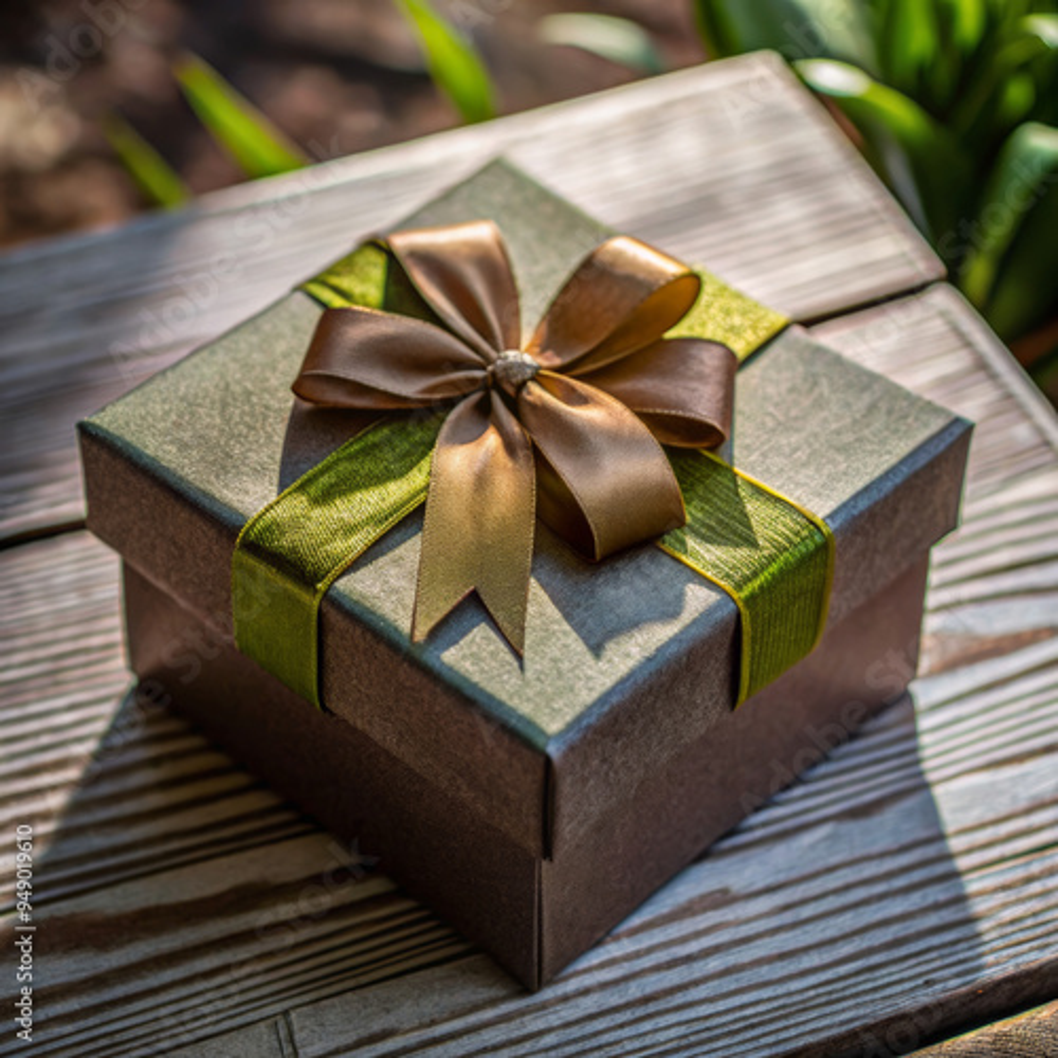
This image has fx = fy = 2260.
How wide does the box lid measure?
A) 19 cm
B) 9 cm
C) 6 cm
D) 13 cm
D
Estimate the actual length of the box base.
A) 8 cm
B) 15 cm
C) 11 cm
B
Does the brown bow near [532, 407] surpass 4 cm in width?
A) No
B) Yes
B
I need the actual distance from the box lid near [582, 614] to the box base near [475, 849], not the on-screen one.
A) 1 cm
B) 3 cm
C) 5 cm
D) 2 cm
C
